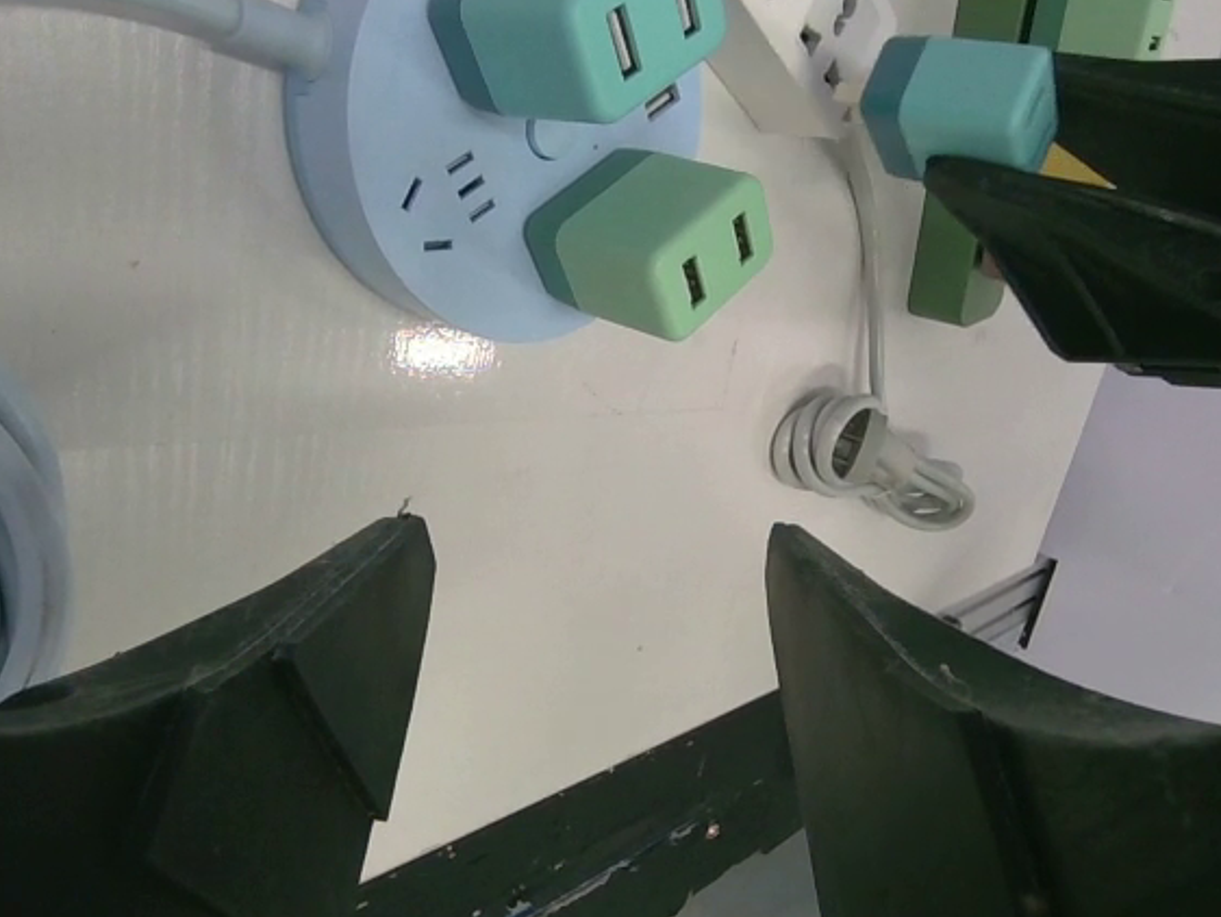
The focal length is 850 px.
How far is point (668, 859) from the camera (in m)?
0.443
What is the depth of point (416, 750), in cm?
28.8
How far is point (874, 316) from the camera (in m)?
0.389
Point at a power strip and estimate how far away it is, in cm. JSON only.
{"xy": [813, 18], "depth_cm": 25.5}
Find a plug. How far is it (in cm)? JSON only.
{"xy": [648, 246], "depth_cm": 18.3}
